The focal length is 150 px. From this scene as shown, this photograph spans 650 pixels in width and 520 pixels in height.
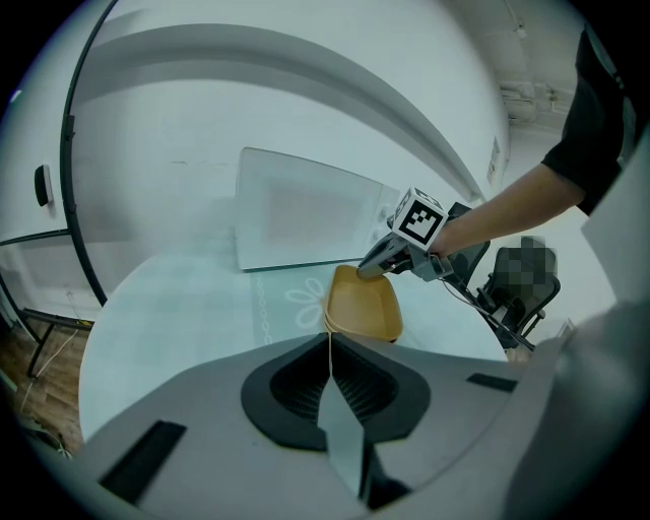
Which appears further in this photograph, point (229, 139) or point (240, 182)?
point (229, 139)

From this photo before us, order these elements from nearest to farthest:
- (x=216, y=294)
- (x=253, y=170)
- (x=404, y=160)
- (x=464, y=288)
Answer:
1. (x=253, y=170)
2. (x=216, y=294)
3. (x=404, y=160)
4. (x=464, y=288)

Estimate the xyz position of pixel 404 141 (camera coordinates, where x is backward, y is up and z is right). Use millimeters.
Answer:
(-738, 711, 473)

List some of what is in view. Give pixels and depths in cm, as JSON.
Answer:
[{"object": "container", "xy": [366, 306], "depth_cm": 29.3}]

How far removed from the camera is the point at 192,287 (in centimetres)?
24.1

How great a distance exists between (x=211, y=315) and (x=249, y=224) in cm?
17.5

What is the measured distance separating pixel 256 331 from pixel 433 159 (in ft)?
4.66

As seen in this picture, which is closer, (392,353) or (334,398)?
(392,353)

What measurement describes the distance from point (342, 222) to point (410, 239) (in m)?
0.20

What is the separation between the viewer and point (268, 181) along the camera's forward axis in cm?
25.1

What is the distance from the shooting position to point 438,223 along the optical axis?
194 millimetres

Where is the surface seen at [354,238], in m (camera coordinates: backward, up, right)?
(-0.439, 0.060, 0.083)

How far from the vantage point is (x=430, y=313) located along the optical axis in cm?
33.7

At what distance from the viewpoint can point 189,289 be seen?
235 mm

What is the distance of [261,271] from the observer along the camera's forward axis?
345mm

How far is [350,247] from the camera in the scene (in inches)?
17.73

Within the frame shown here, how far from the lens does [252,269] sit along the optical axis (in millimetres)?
342

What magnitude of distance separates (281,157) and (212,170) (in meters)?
0.46
